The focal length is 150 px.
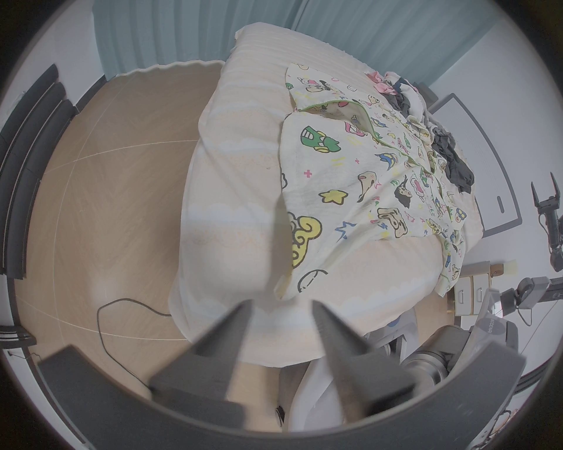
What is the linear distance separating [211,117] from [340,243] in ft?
0.691

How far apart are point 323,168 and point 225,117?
135 millimetres

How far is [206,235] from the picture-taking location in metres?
0.116

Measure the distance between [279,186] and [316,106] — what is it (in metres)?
0.148

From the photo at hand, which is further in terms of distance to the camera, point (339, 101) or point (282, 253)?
point (339, 101)

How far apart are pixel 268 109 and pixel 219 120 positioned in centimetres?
6.6

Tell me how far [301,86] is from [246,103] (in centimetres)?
12.3

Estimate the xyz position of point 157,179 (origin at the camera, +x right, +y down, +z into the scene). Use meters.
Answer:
(-0.497, -0.185, 0.497)

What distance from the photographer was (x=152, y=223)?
0.453 metres

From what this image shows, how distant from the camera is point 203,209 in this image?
12.4cm

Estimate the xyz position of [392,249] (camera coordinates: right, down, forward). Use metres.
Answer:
(0.129, 0.028, 0.151)

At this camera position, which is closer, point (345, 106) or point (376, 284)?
point (376, 284)

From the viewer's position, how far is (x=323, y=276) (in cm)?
11.8

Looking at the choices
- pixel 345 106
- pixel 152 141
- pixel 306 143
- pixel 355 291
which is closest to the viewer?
pixel 355 291

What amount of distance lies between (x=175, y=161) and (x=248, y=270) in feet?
2.221

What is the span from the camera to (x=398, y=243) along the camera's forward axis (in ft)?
0.516

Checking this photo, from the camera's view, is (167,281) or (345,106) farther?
(167,281)

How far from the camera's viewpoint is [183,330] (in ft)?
0.421

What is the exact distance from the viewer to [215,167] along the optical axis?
13.3 cm

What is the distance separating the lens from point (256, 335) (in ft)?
0.318

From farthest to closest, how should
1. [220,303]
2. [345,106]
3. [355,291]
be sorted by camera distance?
[345,106] > [355,291] > [220,303]

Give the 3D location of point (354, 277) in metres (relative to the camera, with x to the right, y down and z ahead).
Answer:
(0.067, 0.047, 0.126)

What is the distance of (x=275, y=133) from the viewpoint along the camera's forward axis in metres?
0.156
